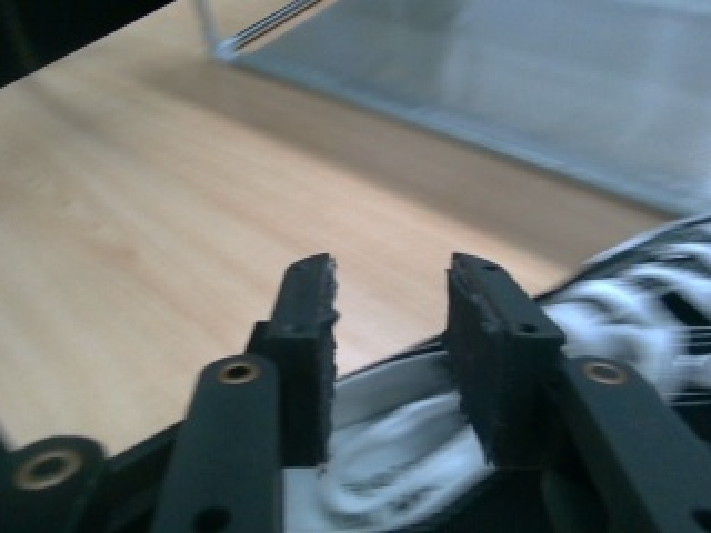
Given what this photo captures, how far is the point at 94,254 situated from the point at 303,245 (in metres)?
0.126

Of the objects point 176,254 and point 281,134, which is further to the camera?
point 281,134

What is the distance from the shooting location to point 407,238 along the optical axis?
262mm

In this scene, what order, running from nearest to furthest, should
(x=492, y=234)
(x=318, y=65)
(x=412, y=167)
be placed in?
1. (x=492, y=234)
2. (x=412, y=167)
3. (x=318, y=65)

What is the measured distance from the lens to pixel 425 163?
0.984 ft

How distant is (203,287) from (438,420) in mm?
159

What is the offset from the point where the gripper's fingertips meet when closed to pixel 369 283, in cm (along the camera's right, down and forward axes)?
(0.0, 0.2, 13.3)

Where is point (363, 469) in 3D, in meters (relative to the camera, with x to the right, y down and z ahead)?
(0.002, 0.060, 0.143)

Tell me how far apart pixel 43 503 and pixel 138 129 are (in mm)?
364

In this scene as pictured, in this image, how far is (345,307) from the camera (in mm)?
238

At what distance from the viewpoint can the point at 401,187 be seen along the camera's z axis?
0.289 meters

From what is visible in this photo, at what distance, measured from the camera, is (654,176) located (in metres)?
0.269

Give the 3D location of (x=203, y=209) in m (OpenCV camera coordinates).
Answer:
(-0.094, -0.035, 0.297)

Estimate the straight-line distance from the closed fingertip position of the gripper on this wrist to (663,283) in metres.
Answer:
0.099

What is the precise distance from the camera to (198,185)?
1.026 ft

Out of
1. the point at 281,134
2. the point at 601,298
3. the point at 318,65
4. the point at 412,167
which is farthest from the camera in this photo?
the point at 318,65

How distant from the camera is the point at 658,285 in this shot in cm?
15.3

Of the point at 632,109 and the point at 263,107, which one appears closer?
the point at 632,109

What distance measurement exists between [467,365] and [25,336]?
0.252 meters

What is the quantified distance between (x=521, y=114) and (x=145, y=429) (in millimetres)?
285

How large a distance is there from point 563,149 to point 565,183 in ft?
0.093

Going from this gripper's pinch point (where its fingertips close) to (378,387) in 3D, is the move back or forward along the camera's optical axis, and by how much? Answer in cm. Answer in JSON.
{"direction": "forward", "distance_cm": 3.2}

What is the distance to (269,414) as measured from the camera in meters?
0.062

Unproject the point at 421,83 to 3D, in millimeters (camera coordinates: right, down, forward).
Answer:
(48, -135, 356)

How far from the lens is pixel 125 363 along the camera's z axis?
0.762 feet

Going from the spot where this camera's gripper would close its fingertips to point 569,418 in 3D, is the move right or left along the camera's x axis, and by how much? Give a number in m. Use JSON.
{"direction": "right", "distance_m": 0.022}
